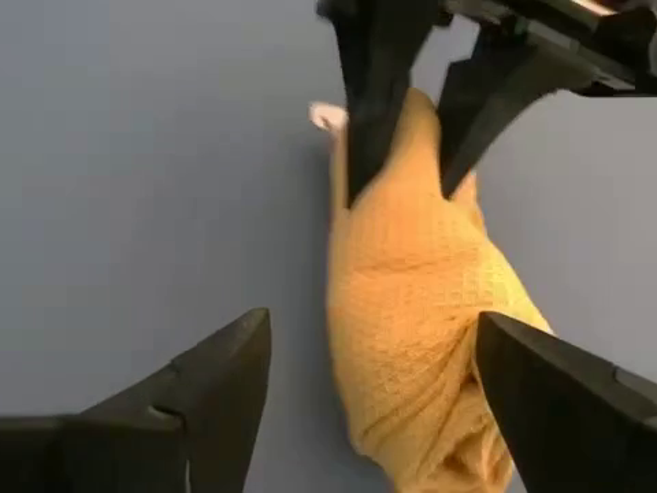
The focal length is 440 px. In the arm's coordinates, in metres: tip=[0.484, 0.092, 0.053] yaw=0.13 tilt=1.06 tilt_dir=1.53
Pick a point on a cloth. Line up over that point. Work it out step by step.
Cloth: pixel (420, 273)
Going straight down, the gripper lands at: (353, 348)
Error right in the picture ≈ 0.018 m
Error up in the picture ≈ 0.021 m
Picture right, in the arm's axes = (cos(yaw), sin(yaw)) = (cos(0.13), sin(0.13)) = (0.992, 0.130)
Picture up, in the arm's axes = (-sin(yaw), cos(yaw)) = (-0.130, 0.992)
Move = error right · picture right + error up · picture up = 0.018 · (0.992, 0.130) + 0.021 · (-0.130, 0.992) = (0.015, 0.023) m
New position = tip + move = (0.484, 0.092) + (0.015, 0.023) = (0.499, 0.115) m
Distance to move = √(0.015² + 0.023²) = 0.027 m
Lined up already (within 0.02 m)? 0.027 ≥ 0.02, so no
